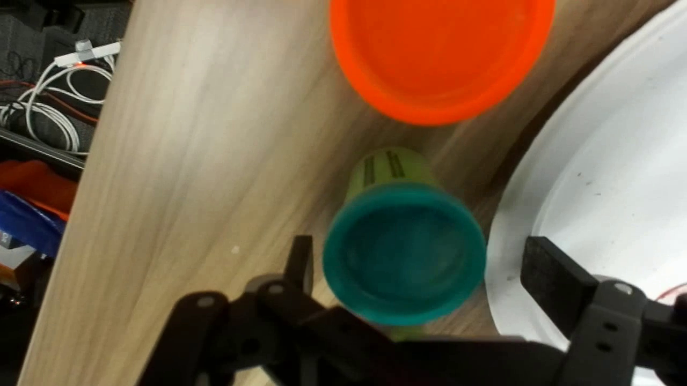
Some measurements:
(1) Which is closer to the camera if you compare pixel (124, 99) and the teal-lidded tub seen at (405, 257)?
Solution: the teal-lidded tub seen at (405, 257)
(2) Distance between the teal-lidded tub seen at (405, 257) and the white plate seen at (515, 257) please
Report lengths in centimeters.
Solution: about 6.1 cm
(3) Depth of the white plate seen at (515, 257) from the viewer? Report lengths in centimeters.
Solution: about 16.3 cm
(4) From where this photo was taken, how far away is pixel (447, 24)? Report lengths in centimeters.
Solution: about 9.3 cm
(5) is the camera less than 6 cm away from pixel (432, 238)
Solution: no
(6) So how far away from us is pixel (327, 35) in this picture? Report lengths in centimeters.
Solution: about 14.3 cm
